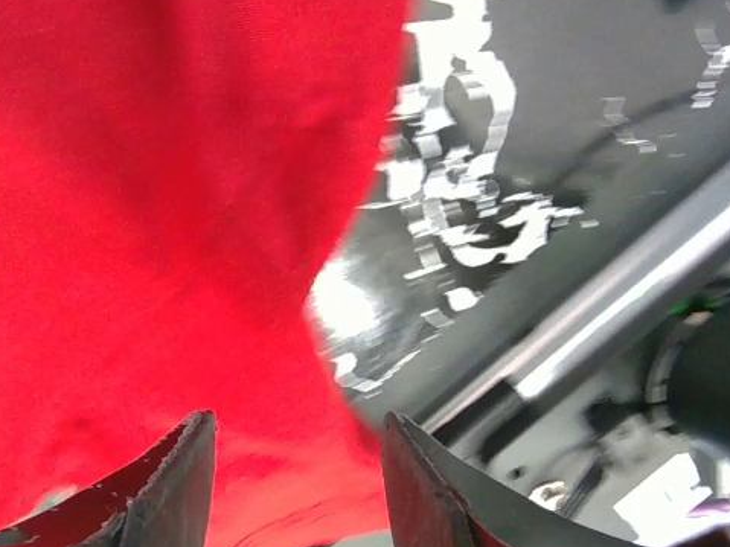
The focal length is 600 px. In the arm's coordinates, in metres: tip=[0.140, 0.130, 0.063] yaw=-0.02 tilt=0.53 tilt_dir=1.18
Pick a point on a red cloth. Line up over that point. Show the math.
Red cloth: at (90, 186)
Spot straight below the gripper: (265, 350)
Error right in the picture ≈ -0.048 m
Error up in the picture ≈ 0.055 m
Picture right, in the arm's axes = (cos(yaw), sin(yaw)) = (cos(-0.02), sin(-0.02)) = (1.000, -0.020)
Picture up, in the arm's axes = (-sin(yaw), cos(yaw)) = (0.020, 1.000)
Move = error right × picture right + error up × picture up = -0.048 × (1.000, -0.020) + 0.055 × (0.020, 1.000) = (-0.047, 0.056) m
Goal = tip + move = (0.140, 0.130) + (-0.047, 0.056) = (0.093, 0.186) m
Length of the move = √((-0.047)² + 0.056²) = 0.073 m
Lined up to begin with (within 0.02 m)? 0.073 ≥ 0.02, so no
